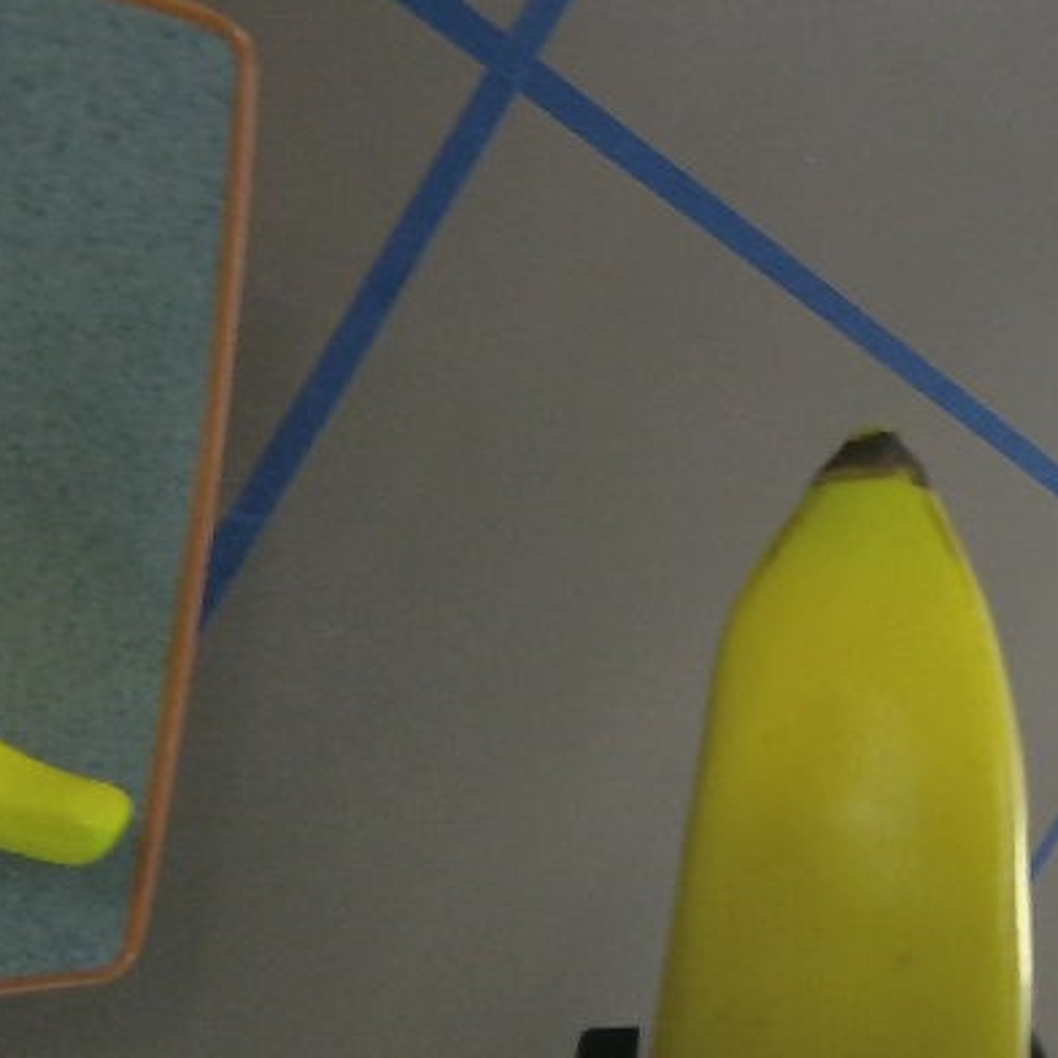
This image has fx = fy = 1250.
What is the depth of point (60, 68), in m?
0.222
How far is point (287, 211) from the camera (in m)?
0.308
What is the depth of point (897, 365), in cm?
43.2
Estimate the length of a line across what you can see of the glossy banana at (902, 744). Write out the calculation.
Physical size ~ 3.6 cm
Opposite edges: (705, 744), (1018, 744)
Size in pixels = 1018 - 705 = 313 px
